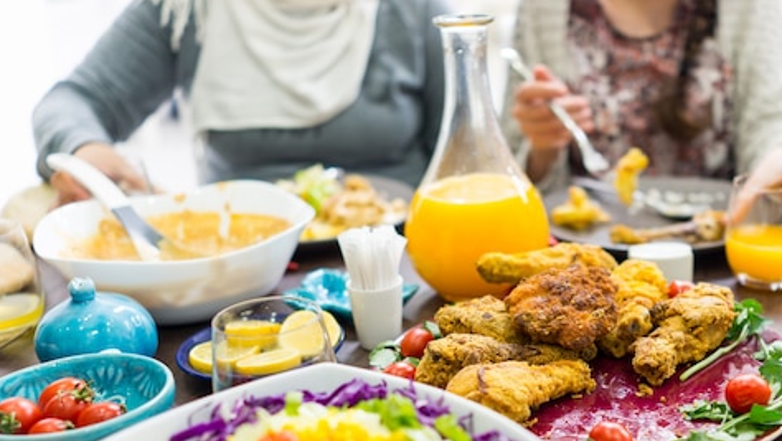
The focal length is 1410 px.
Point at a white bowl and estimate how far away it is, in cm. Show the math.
Position in the image: (182, 276)
Edges: (40, 256), (297, 240)
Size in pixels = sqrt((297 - 40)^2 + (256 - 240)^2) = 257 px
Physical size: about 22.8 cm
Distance = focal length * physical size / size in pixels = 1410 * 22.8 / 257 = 125.1 cm
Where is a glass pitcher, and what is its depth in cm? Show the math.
Position in the image: (471, 177)
Edges: (471, 15), (471, 296)
Size in pixels = 296 - 15 = 281 px
Physical size: about 25.1 cm
Distance = focal length * physical size / size in pixels = 1410 * 25.1 / 281 = 125.9 cm
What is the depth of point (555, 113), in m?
1.586
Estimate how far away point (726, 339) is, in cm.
116.4
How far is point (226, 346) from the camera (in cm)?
101.5
